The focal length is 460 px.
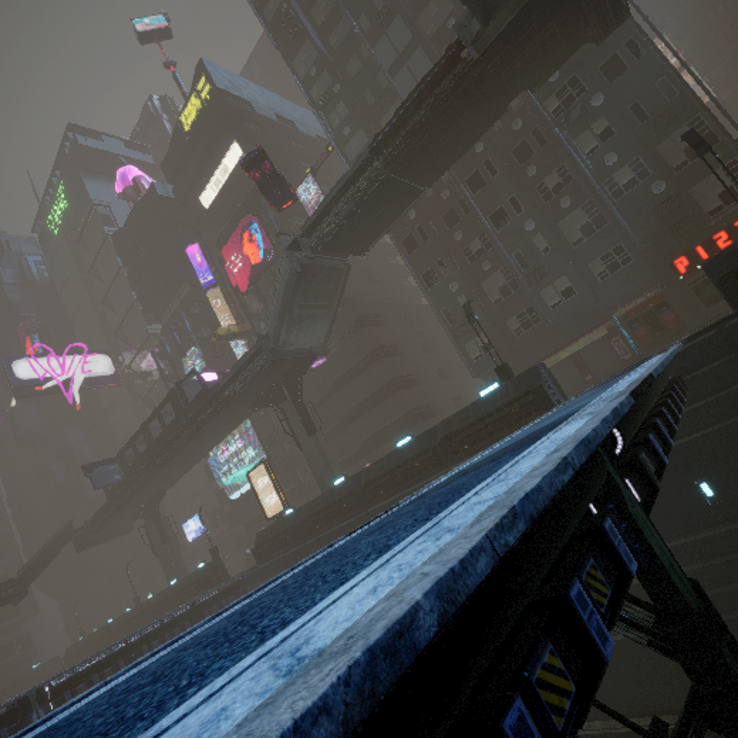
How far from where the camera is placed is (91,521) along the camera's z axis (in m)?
48.2

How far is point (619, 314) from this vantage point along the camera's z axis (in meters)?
26.4

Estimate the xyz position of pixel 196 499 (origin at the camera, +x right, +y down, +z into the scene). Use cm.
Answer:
(-2493, 1911, 6609)

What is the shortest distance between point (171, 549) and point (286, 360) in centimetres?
2895

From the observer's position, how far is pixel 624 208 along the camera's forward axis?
2454 cm

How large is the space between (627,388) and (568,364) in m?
24.5

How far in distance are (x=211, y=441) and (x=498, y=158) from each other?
103 feet

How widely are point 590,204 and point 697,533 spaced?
19.3 meters

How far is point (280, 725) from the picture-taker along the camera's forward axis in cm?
97

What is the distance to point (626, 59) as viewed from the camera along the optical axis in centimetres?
2519

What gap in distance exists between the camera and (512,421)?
1981 centimetres

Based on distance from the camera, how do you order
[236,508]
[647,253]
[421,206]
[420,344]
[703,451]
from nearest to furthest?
[703,451] → [647,253] → [421,206] → [420,344] → [236,508]

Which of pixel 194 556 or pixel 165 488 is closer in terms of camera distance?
pixel 165 488

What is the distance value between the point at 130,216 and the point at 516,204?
160 feet

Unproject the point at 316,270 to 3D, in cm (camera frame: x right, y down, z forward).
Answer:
(-325, -608, 2877)

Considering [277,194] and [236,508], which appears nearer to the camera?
[277,194]

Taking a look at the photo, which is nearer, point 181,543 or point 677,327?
point 677,327

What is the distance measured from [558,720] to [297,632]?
6.19 feet

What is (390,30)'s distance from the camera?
106 ft

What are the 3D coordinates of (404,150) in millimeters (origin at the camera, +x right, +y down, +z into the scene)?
(1750, -10561, 22407)

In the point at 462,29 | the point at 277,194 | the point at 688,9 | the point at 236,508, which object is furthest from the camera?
the point at 688,9

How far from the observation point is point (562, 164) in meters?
27.7

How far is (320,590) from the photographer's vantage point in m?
2.83
